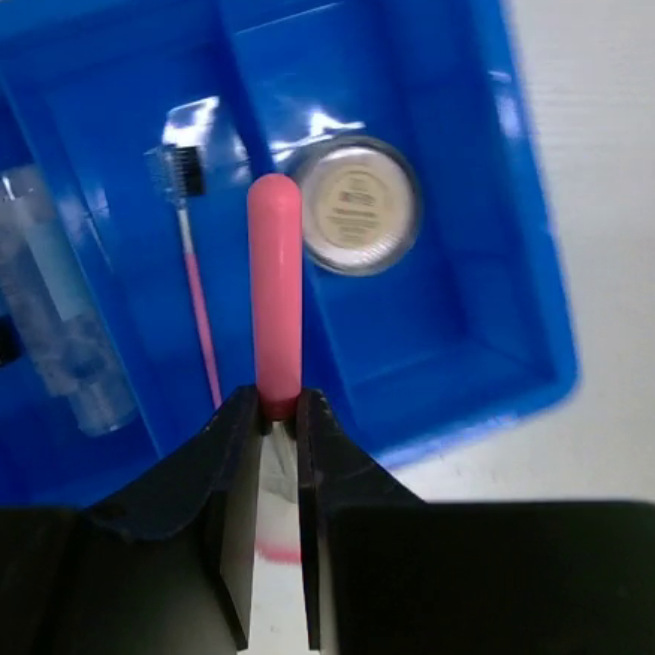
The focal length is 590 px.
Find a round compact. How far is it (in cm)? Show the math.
Pixel: (364, 208)
Edge pixels: (348, 141), (371, 273)
Span in pixels = √((371 − 348)² + (273 − 141)²) = 134 px
Physical span ≈ 6.0 cm
Distance = focal length × physical span ÷ span in pixels = 590 × 6.0 ÷ 134 = 26.4 cm
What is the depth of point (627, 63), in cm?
29.9
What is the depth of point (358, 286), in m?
0.297
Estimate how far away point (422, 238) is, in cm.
29.5
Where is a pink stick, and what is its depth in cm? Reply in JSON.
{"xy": [272, 289], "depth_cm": 13.2}
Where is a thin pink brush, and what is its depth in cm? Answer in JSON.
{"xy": [198, 289], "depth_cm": 28.1}
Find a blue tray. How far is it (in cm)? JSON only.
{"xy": [528, 222], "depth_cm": 22.1}
